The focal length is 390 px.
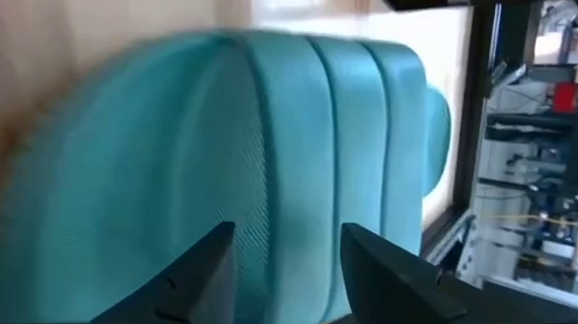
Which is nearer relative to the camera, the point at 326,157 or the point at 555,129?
the point at 326,157

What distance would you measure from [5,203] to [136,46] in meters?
0.058

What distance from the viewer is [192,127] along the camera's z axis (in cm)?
11.2

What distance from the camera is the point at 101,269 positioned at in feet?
0.330

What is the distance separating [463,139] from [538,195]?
292.1 centimetres

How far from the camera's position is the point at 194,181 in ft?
0.369

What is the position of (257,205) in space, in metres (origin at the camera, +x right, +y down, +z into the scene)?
(-0.009, 0.012, 0.110)

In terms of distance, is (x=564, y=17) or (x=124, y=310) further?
(x=564, y=17)

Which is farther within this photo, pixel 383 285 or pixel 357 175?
pixel 357 175

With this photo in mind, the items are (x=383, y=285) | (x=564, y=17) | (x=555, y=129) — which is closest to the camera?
(x=383, y=285)

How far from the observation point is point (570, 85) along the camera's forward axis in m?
2.650

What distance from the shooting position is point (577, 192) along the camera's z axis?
2607 mm

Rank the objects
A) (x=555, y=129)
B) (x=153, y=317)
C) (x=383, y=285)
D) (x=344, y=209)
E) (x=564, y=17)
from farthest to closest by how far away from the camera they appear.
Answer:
(x=555, y=129) → (x=564, y=17) → (x=344, y=209) → (x=383, y=285) → (x=153, y=317)

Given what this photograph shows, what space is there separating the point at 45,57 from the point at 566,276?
5.112 meters

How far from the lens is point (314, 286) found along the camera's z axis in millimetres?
126

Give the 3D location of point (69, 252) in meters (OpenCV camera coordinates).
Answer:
(-0.055, 0.023, 0.093)

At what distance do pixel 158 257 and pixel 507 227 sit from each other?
13.216 ft

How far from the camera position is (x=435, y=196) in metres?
0.384

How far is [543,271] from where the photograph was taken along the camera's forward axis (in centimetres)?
421.0

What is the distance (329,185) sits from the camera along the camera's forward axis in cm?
12.7

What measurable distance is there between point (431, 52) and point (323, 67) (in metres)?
0.229

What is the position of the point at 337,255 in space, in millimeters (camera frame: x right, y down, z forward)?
(16, 32, 134)

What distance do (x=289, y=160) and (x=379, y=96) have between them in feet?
0.166
